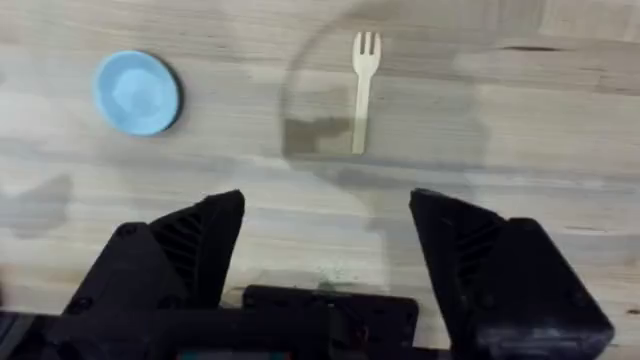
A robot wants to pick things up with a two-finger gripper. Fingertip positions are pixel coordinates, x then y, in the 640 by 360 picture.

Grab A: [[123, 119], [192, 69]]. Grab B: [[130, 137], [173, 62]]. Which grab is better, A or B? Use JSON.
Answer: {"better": "B", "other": "finger_hits_object"}

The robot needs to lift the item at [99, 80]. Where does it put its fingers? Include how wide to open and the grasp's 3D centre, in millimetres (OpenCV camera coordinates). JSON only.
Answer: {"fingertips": [[122, 45], [157, 138]], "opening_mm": 90, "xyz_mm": [-176, -78, 351]}

